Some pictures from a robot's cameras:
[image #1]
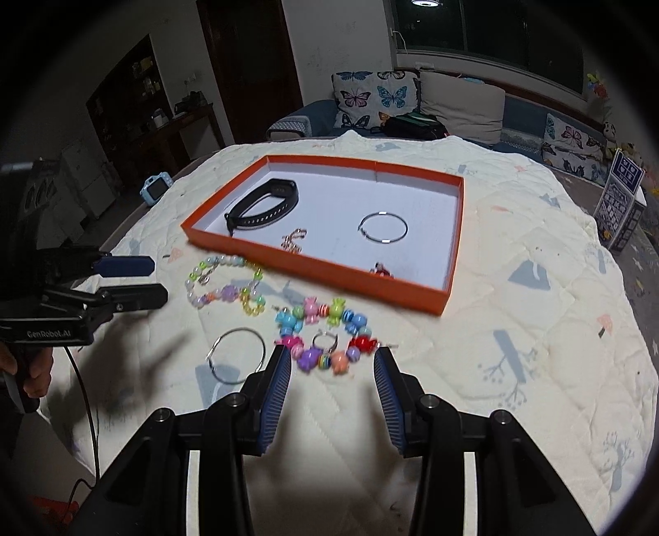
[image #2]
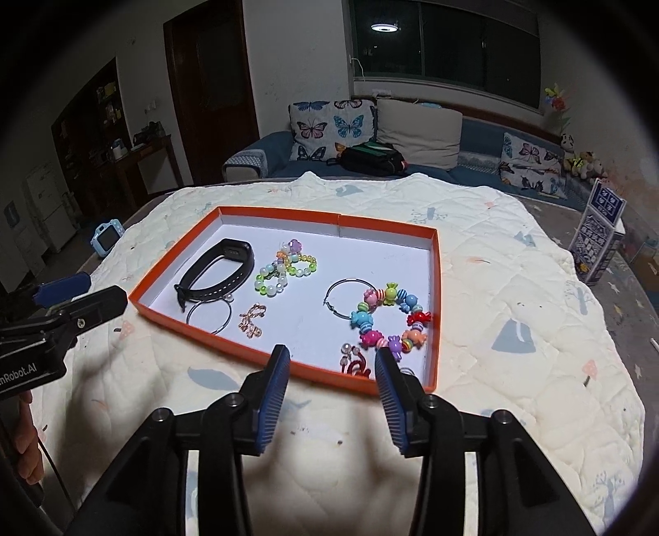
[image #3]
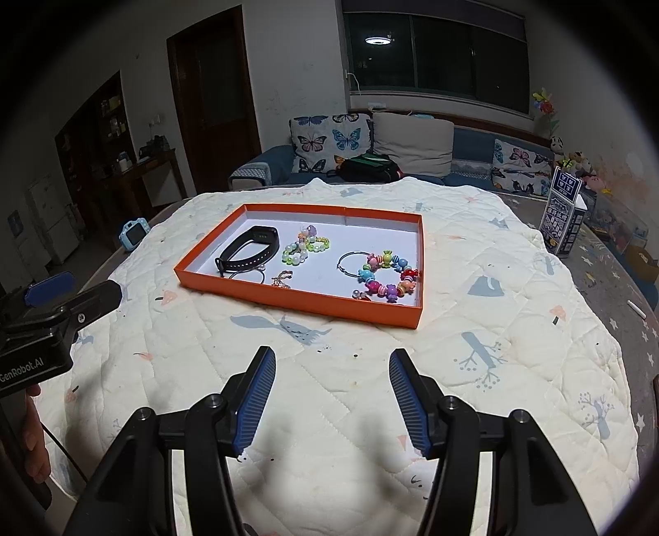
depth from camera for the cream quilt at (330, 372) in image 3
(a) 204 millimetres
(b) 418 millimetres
(a) 204 millimetres
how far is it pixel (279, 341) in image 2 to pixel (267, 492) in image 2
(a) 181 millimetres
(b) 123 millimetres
(b) 123 millimetres
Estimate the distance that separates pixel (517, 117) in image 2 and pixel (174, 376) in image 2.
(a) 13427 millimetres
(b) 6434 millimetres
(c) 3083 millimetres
(c) 3083 millimetres
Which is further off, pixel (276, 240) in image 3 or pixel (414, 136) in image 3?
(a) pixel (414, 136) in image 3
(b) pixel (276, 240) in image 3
(a) pixel (414, 136) in image 3
